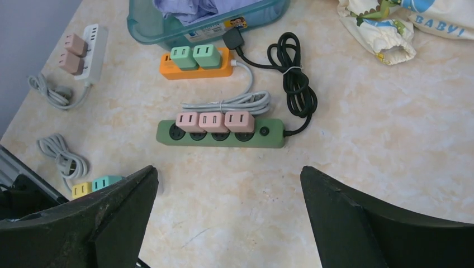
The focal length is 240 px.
**Question:** Please report the offset of the socket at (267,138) from the fingertips as a signed x, y, z triple in inches along the camera axes x right, y down, z forward.
**Answer:** 2.2, -0.6, 10.2

